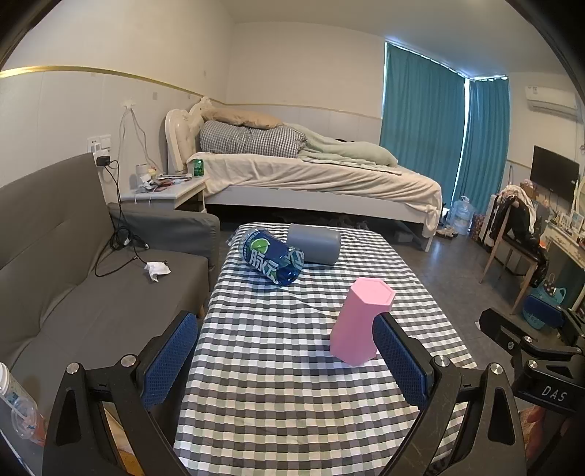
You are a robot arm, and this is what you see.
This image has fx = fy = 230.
Prompt: What depth does the camera see the point at (260, 69) at?
Response: 86.6 inches

Prompt: What depth does the camera see the point at (388, 292) at?
Response: 9.0 inches

Prompt: What depth does the camera see the point at (287, 342) at?
Response: 10.8 inches

Prompt: What depth does the camera see the point at (436, 96) at?
Response: 86.4 inches

Prompt: What depth does the camera see the point at (139, 261) at?
Response: 29.0 inches

Prompt: What depth does the camera see the point at (416, 253) at?
Response: 64.2 inches

Prompt: Does the point at (134, 345) sit beyond the 7 inches mark from the camera? True or false?
Response: True

